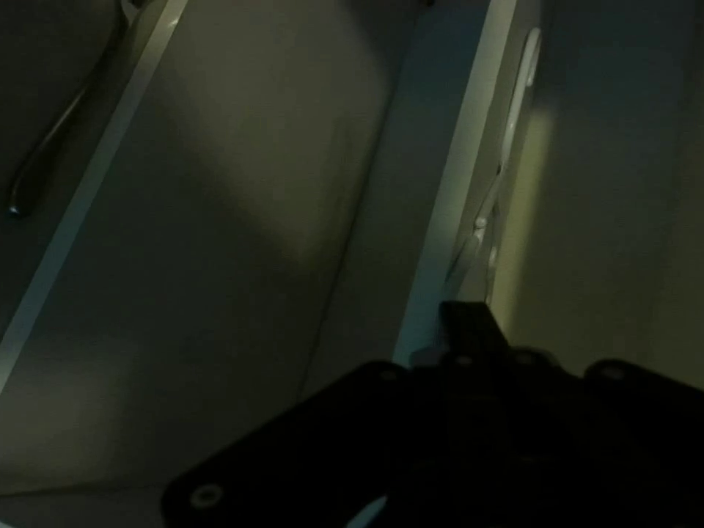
Operator: How far is the dark curved rod seen at (76, 101) from me, looking through this camera, in cm? Leave out the unit.
Robot: 27.1
Operator: How far is the bottom shelf seen at (191, 278) from me, looking through this camera, in cm? Leave out the unit.
Robot: 38.2
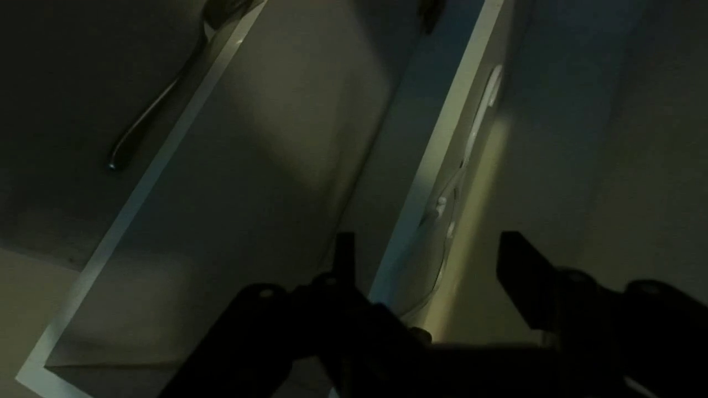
Operator: How far is the surface at (309, 377) from me, looking through this camera, in cm? Leave out the unit.
Robot: 57.7
Operator: How far is the surface at (151, 155) from me, looking through this camera, in cm? Leave out the unit.
Robot: 29.2
